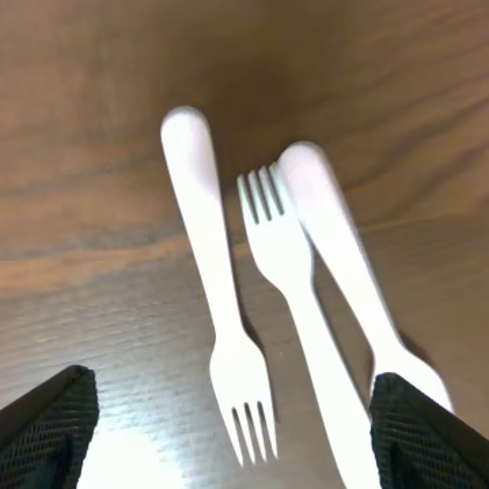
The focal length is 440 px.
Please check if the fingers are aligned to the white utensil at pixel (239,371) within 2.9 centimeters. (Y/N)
N
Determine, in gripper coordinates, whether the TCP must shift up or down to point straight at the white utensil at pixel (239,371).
Down
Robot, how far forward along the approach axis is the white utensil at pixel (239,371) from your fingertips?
About 0.091 meters
